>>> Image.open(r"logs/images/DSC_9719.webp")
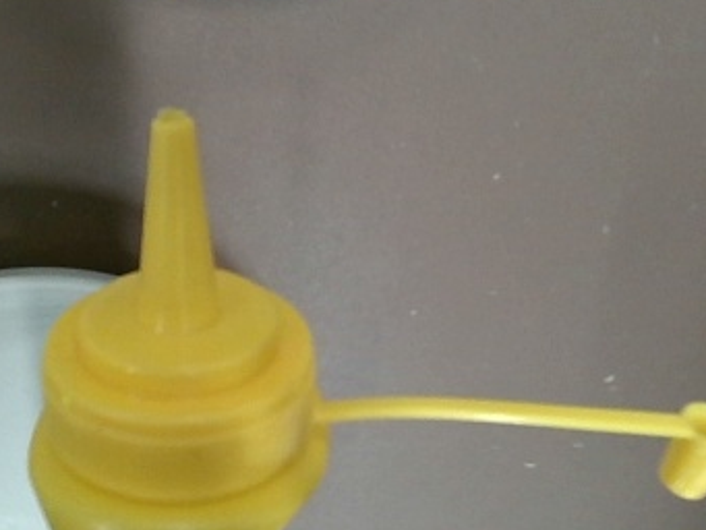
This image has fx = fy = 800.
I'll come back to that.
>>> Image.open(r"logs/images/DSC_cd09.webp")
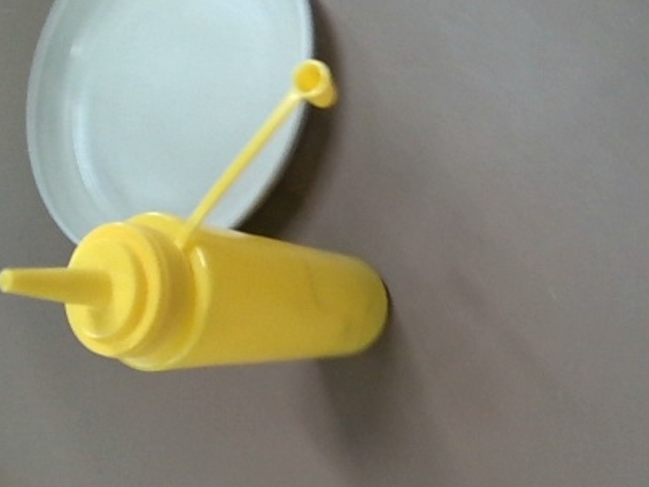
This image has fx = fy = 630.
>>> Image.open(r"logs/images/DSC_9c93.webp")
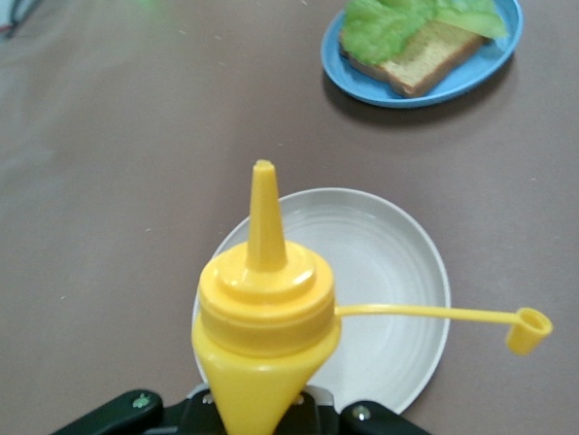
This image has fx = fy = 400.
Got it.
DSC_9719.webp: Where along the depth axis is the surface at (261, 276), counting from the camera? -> I'd say 30.7 centimeters.
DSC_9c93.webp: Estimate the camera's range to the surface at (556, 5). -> The depth is 40.0 centimeters.
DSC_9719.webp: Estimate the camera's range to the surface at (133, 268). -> 29.0 centimeters.
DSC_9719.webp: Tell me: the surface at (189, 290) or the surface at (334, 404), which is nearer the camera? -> Going with the surface at (189, 290).
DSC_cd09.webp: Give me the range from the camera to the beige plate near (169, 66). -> It's about 36.6 centimeters away.
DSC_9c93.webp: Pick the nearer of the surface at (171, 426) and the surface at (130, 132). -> The nearer one is the surface at (171, 426).
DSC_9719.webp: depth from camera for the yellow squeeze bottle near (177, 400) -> Looks like 9.6 centimeters.
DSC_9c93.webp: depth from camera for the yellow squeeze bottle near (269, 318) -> It's roughly 9.4 centimeters from the lens.
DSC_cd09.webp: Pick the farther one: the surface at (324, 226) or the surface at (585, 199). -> Looks like the surface at (324, 226).
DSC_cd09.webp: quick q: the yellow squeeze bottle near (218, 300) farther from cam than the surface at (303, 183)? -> no
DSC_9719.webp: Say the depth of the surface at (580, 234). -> The surface at (580, 234) sits about 33.1 centimeters away.
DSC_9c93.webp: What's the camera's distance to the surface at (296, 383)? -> Close to 9.9 centimeters.
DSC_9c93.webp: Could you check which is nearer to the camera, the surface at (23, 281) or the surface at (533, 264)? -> The surface at (533, 264) is closest.
